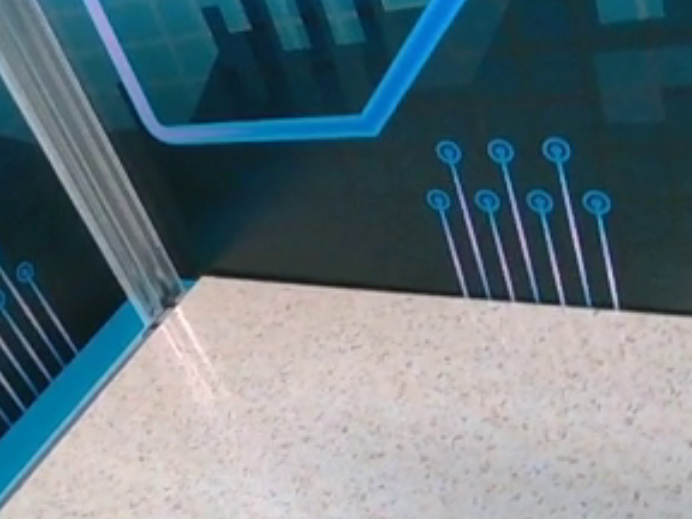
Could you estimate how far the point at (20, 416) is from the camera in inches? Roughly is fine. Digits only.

31

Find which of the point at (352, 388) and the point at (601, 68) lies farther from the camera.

point at (352, 388)

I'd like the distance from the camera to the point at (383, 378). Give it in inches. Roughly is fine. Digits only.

27

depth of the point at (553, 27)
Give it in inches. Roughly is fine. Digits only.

22

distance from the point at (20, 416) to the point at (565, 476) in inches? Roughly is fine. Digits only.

18

